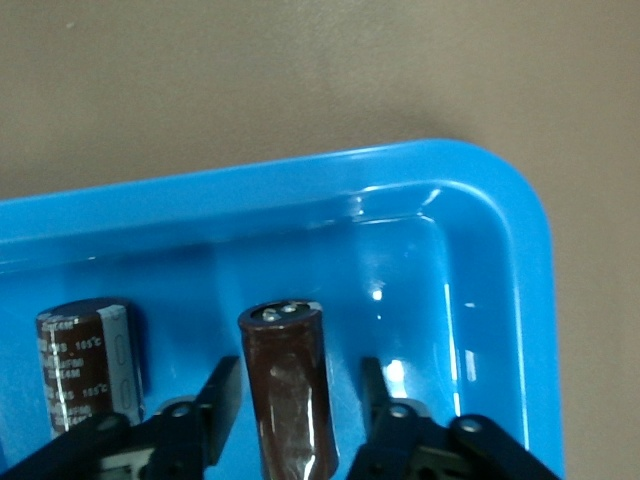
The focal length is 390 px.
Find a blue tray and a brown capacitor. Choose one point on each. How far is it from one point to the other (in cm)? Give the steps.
Blue tray: at (499, 260), depth ≈ 12.3 cm
Brown capacitor: at (288, 390), depth ≈ 12.0 cm
Offset across the image ≈ 7.8 cm
Depth offset = 12.3 − 12.0 = 0.3 cm
Distance = √(offset across the image² + depth offset²) = √(7.8² + 0.3²) = 7.8 cm
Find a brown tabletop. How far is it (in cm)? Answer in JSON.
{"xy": [251, 80], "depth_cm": 14.1}
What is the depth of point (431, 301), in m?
0.150
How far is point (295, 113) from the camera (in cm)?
14.3
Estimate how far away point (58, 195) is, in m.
0.118
